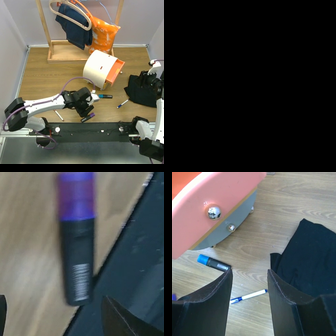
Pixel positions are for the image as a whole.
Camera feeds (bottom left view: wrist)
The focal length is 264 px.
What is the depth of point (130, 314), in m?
0.11
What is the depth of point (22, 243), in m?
0.20
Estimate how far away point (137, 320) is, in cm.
10.5
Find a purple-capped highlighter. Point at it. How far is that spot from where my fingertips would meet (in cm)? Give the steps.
Where the fingertips would meet: at (52, 301), depth ≈ 14.9 cm
Purple-capped highlighter: at (76, 245), depth ≈ 19.4 cm
Forward = object depth - fingertip depth = 19.4 - 14.9 = 4.5 cm
Right of the fingertips ≈ 1.5 cm
Down from the fingertips ≈ -3.6 cm
Distance = √(forward² + right² + down²) = √(4.5² + 1.5² + (-3.6)²) = 6.0 cm
